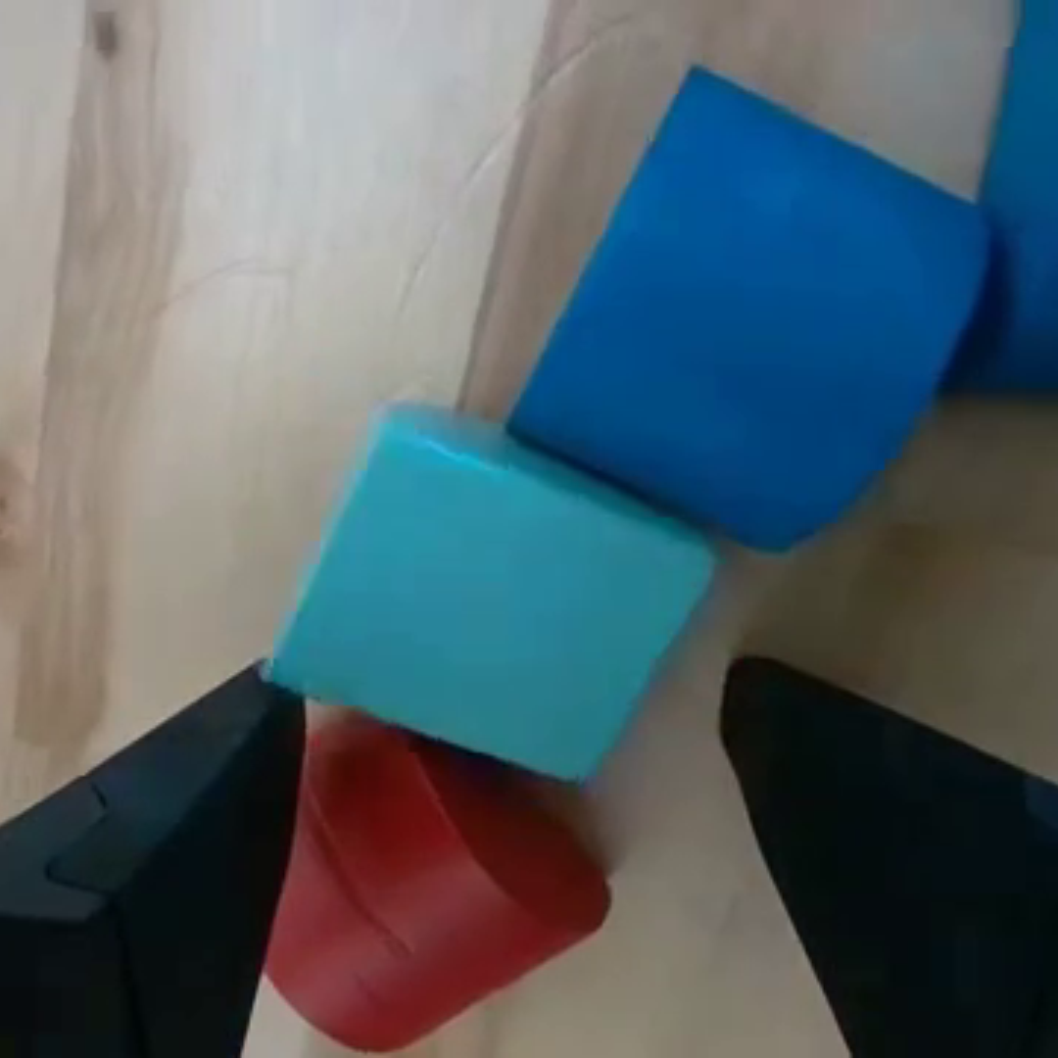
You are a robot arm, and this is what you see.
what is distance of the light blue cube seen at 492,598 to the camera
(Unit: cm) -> It's 8.4 centimeters away.
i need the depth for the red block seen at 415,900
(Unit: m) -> I'd estimate 0.092 meters.
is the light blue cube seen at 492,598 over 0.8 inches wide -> yes
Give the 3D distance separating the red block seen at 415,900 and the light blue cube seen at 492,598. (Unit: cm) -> Around 3.2 centimeters.
